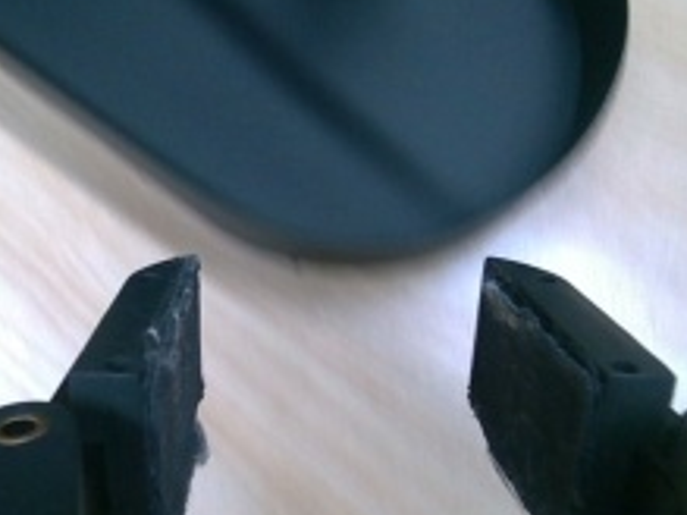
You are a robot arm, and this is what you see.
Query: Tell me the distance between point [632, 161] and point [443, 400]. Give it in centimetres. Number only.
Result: 9.9
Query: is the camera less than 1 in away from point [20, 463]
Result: Nope.
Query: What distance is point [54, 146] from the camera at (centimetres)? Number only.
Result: 21.1
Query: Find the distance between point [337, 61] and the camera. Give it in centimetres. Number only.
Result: 22.4
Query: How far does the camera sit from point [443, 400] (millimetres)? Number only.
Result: 203
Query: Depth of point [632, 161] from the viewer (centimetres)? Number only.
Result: 22.9
